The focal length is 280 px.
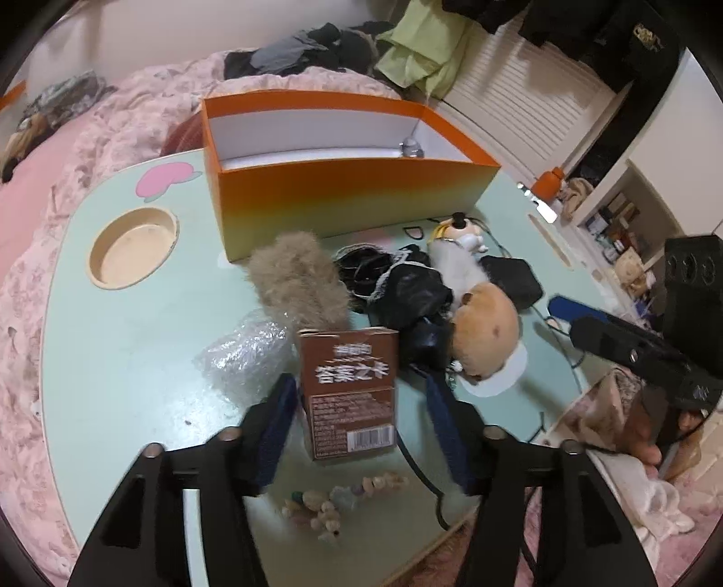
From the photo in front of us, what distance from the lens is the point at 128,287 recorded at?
0.424 feet

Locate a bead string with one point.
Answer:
(335,497)

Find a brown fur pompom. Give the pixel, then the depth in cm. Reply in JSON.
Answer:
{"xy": [298, 280], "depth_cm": 12.0}

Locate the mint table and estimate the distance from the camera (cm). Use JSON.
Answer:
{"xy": [136, 343], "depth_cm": 11.6}

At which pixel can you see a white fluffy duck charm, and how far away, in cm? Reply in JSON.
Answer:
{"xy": [457, 235], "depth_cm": 19.0}

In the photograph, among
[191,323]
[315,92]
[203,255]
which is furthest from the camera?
[315,92]

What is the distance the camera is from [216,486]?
51 mm

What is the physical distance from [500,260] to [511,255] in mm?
77

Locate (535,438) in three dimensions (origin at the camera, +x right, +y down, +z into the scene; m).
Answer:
(0.124, 0.093, 0.154)

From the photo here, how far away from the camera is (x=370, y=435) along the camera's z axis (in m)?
0.112

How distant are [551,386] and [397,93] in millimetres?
1202

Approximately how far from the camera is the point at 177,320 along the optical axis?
0.431 feet

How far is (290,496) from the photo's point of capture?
0.105 metres

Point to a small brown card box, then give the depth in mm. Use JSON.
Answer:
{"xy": [348, 407], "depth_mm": 110}

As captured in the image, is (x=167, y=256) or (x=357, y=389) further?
(x=167, y=256)

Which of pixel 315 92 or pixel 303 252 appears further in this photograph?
pixel 315 92

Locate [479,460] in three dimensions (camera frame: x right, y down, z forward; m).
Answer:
(0.034, 0.044, 0.066)

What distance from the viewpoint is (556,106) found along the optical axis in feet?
1.766

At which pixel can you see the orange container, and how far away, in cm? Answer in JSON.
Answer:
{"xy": [353, 199], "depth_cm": 16.4}

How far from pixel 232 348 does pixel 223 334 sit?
40 millimetres

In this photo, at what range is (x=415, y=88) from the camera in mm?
878

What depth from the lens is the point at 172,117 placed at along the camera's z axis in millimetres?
379

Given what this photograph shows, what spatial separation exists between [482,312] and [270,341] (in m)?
0.111
